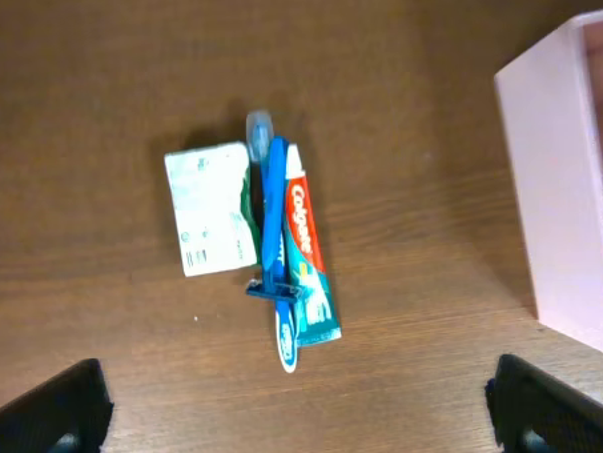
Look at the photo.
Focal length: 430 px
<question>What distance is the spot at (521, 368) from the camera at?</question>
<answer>3.3 inches</answer>
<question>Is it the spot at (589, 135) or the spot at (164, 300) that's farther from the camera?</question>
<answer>the spot at (164, 300)</answer>
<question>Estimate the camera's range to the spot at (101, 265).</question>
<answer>12.8 inches</answer>
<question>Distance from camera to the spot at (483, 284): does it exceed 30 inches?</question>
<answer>no</answer>
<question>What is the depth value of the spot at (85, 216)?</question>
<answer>12.8 inches</answer>
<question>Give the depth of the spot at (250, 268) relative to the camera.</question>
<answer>12.8 inches</answer>
